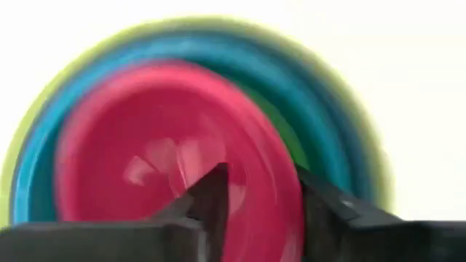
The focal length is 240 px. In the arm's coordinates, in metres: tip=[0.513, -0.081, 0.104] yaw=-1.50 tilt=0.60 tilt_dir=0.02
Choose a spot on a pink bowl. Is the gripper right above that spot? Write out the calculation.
Pink bowl: pixel (153, 138)
Spot straight below the gripper: (257, 174)
Offset right in the image ≈ -0.050 m
Offset up in the image ≈ 0.018 m
Image right, in the arm's axes = (cos(yaw), sin(yaw)) = (cos(-1.50), sin(-1.50)) = (0.071, -0.997)
Image up, in the arm's axes = (-sin(yaw), cos(yaw)) = (0.997, 0.071)
Move = offset right * image right + offset up * image up = -0.050 * (0.071, -0.997) + 0.018 * (0.997, 0.071) = (0.014, 0.051) m
New position = tip + move = (0.513, -0.081) + (0.014, 0.051) = (0.527, -0.030) m
Distance to move = sqrt(0.014^2 + 0.051^2) = 0.053 m
Lined up (within 0.02 m)? 0.053 >= 0.02, so no
